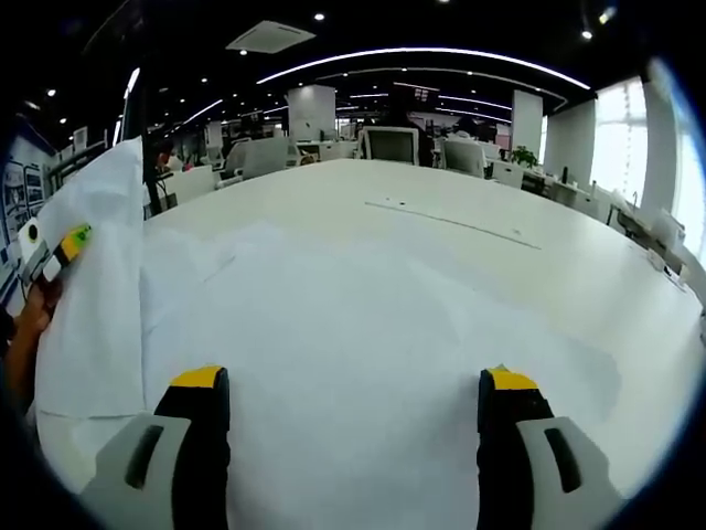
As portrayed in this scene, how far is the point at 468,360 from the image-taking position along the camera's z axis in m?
0.121

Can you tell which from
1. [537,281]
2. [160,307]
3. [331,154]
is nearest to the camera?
[160,307]

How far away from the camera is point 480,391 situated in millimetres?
99

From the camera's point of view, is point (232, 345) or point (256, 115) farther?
point (256, 115)

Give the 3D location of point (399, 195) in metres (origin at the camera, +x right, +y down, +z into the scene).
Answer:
(0.088, -0.138, 0.424)

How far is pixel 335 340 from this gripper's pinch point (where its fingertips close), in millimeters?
27

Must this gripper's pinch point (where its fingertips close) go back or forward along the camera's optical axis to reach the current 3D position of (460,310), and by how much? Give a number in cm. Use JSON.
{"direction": "forward", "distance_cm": 3.2}

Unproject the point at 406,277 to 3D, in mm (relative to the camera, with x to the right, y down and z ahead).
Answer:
(46, 8, 197)

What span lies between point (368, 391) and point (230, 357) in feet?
0.284

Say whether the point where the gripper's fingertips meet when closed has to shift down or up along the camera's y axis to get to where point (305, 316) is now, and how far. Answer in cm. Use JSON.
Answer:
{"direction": "up", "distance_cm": 2.2}

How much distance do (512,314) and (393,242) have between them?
147 mm

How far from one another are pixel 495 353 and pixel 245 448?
0.154m

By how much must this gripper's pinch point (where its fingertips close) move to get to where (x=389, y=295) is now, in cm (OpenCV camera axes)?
(1.7, -3.4, 5.0)

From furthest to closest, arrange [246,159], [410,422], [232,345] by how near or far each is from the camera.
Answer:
1. [246,159]
2. [232,345]
3. [410,422]

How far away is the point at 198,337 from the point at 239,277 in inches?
2.94

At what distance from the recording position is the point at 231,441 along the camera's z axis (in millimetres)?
78

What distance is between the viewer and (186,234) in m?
0.288

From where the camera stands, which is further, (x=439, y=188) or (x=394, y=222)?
(x=439, y=188)

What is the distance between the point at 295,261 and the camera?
22.0 cm

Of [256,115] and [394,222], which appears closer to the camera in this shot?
[394,222]

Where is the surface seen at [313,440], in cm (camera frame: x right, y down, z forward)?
(-1.8, 7.9, 8.5)

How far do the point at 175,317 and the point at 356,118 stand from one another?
6.296m

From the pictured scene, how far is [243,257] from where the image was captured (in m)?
0.226

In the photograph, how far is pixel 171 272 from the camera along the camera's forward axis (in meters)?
0.201

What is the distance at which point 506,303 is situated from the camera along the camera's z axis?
0.538 ft

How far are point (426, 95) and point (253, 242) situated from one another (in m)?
3.044

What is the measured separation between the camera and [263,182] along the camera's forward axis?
0.565 meters
